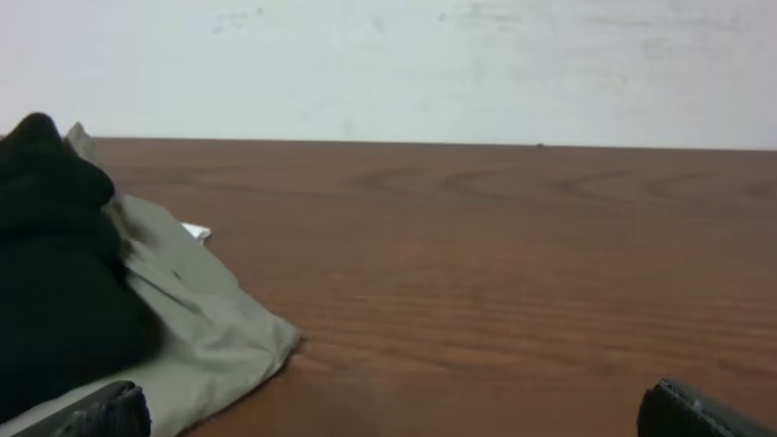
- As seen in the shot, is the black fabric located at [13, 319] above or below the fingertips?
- above
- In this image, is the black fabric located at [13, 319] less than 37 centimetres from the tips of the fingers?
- yes
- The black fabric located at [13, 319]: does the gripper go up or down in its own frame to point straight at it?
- down
